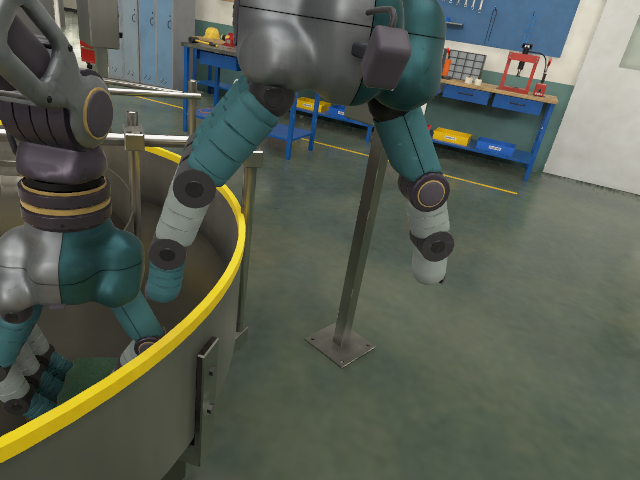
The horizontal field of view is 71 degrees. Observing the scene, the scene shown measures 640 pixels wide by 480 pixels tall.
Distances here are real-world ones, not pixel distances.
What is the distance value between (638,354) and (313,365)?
162.2 cm

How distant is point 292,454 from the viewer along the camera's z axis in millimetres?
1393

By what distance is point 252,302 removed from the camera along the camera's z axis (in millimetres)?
2093

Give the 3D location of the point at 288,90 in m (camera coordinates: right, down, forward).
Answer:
(-0.020, -0.094, 0.282)

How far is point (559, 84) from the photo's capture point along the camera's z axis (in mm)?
5003

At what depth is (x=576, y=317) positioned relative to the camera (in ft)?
7.879

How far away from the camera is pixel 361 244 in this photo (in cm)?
166.8

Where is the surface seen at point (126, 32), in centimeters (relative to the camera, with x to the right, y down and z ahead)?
(-274.8, -294.7, 635.2)

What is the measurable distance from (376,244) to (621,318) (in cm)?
141.7

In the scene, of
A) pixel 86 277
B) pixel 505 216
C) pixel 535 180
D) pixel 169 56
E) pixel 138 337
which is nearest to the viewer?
pixel 86 277

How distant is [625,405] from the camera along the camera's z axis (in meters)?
1.823

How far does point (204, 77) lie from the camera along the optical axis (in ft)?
22.548

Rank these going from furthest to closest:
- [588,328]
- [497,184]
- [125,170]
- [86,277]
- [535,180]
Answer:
1. [535,180]
2. [497,184]
3. [588,328]
4. [125,170]
5. [86,277]

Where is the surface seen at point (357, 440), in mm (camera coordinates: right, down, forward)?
(124, 662, 1476)

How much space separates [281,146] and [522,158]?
104.66 inches

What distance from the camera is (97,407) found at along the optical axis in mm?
427

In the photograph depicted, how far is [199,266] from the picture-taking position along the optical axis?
93.4 cm

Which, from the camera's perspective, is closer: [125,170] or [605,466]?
[125,170]

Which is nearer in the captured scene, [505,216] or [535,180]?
[505,216]

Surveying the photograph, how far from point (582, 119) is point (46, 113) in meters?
5.712

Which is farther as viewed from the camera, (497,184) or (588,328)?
(497,184)

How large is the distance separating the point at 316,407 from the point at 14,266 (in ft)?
4.230

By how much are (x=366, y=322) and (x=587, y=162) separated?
433.8cm
